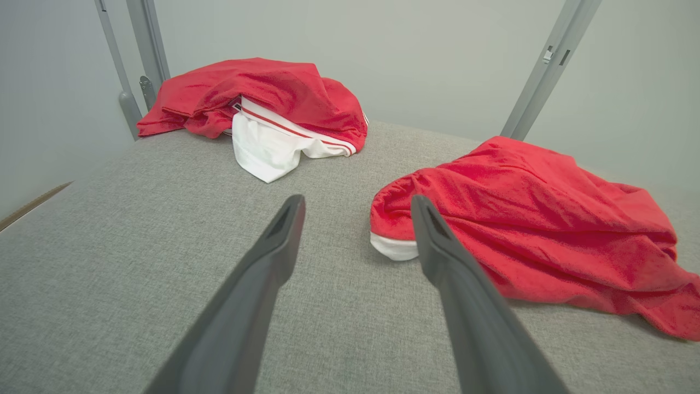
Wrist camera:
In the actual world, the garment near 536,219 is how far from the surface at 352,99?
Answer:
About 255 millimetres.
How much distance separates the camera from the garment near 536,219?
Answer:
It's roughly 192 millimetres from the lens.
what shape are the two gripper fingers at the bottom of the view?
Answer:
long and narrow with rounded tips
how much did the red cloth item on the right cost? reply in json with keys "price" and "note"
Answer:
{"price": null, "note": "can't tell the price from the photo"}
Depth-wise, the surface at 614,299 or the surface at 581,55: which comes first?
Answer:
Should be the surface at 614,299.
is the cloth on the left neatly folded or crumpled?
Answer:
crumpled in a loose heap
